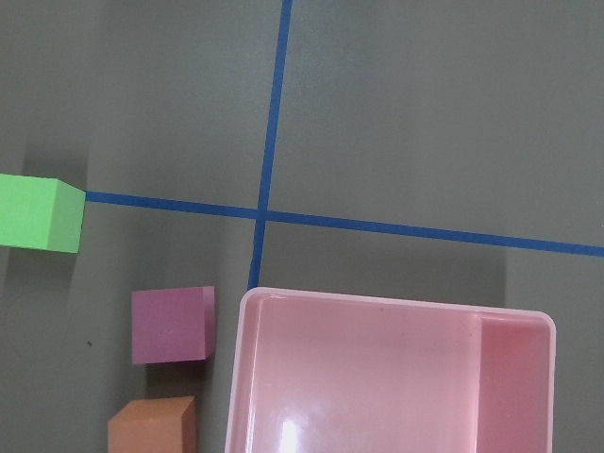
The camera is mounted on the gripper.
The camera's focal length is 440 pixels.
please estimate depth for the spot at pixel (8, 84)
=> ~43.6cm
How far do you reckon the spot at pixel (9, 416) is from the spot at pixel (8, 84)?
=> ~32.3cm
Let me know the depth of the spot at pixel (398, 207).
=> ~44.4cm
Let me know the depth of the spot at pixel (20, 227).
=> ~36.4cm
How much distance separates the camera from the spot at pixel (403, 362)?
=> ~42.7cm
Let me know the depth of the spot at pixel (447, 106).
=> ~45.6cm
What is the depth value of the spot at pixel (259, 167)?
=> ~44.1cm
